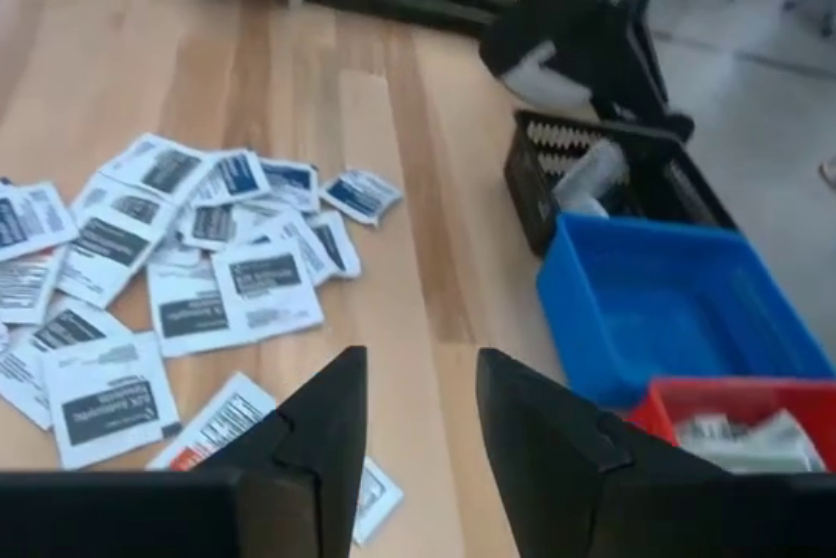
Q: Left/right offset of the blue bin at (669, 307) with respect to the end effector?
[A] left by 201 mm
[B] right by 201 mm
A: B
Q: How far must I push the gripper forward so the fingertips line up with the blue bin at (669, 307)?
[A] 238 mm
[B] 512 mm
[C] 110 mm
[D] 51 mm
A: A
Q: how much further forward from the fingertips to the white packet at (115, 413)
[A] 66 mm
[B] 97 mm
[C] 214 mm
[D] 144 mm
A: B
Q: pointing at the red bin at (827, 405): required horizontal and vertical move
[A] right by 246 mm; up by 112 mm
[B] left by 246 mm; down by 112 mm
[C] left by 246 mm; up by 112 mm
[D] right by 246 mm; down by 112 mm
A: D
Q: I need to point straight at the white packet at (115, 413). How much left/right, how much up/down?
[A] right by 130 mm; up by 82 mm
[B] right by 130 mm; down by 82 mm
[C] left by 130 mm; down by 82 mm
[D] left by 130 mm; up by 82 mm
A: C
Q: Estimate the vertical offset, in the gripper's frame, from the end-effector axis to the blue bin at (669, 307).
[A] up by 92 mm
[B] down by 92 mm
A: B
